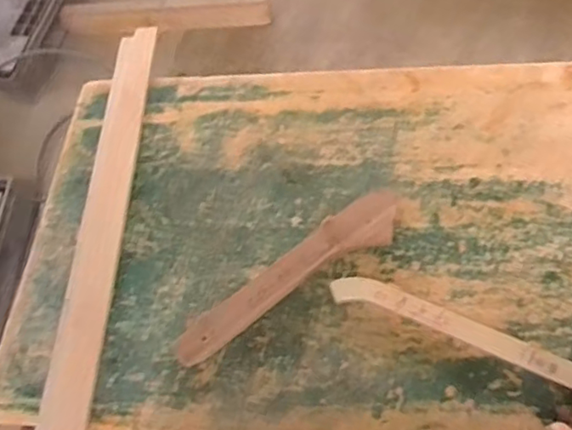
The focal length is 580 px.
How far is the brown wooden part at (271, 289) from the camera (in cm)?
84.1
